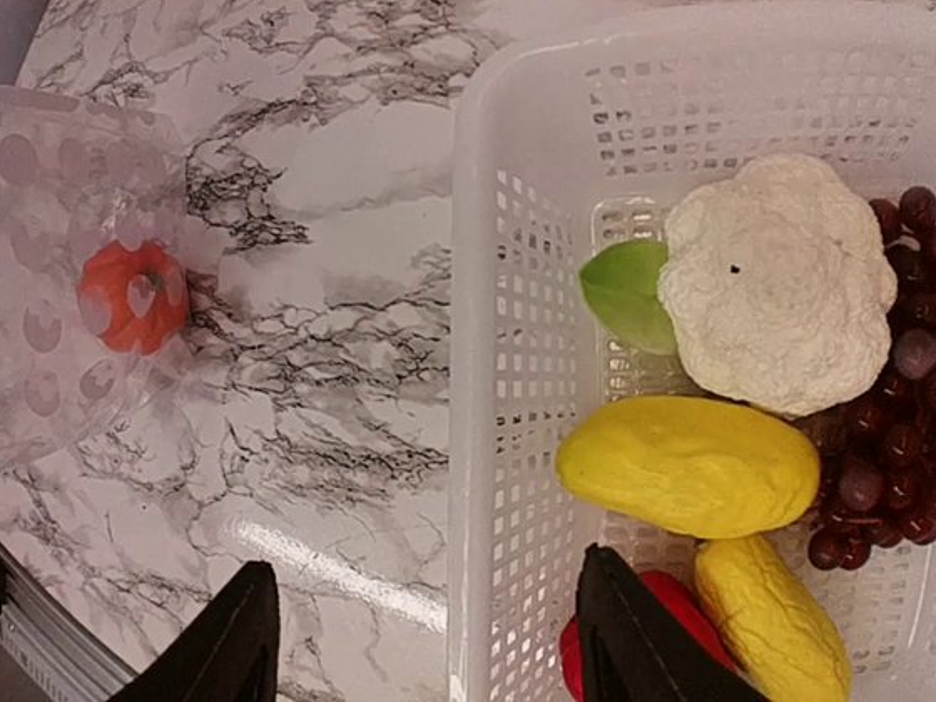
Q: with the cauliflower at [776, 291] stationary, does the gripper need to move left to line up with it?
A: No
Q: Relative to the photo, should the cauliflower at [776, 291] be pushed down or up so it arrives at the basket at [590, 129]?
A: Up
Q: Advancing 4 centimeters: do the gripper fingertips stop short of the cauliflower at [776, 291]?
A: Yes
Q: Seen in this image, does the basket at [590, 129] lie right or left of the gripper?
A: Right
